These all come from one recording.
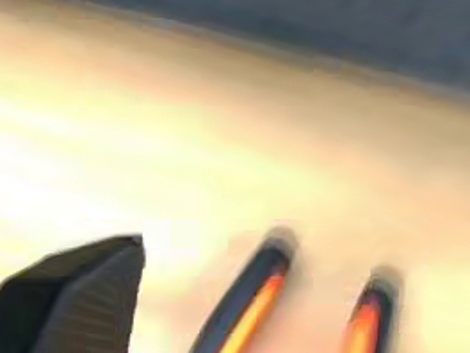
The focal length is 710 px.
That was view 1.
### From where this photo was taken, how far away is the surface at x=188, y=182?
Approximately 230 mm.

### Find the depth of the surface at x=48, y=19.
That's 261 mm.

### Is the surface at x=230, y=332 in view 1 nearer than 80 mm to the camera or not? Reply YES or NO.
NO

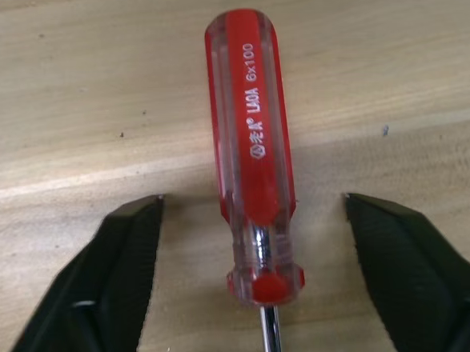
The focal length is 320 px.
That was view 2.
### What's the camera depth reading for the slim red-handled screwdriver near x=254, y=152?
The depth is 88 mm.

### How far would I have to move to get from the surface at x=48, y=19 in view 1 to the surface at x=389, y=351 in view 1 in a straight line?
roughly 166 mm

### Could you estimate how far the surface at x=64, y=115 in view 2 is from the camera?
Looks like 107 mm.

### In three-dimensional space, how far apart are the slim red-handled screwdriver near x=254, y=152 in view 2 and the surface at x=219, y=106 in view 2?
roughly 19 mm

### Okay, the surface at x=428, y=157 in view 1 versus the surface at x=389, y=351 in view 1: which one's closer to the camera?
Pretty sure it's the surface at x=389, y=351 in view 1.

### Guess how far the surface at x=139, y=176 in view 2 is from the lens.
The depth is 104 mm.

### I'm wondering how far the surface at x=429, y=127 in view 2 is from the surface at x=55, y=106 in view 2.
Roughly 129 mm.

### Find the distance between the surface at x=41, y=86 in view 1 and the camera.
That's 247 mm.

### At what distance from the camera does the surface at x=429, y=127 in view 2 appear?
Maybe 107 mm.

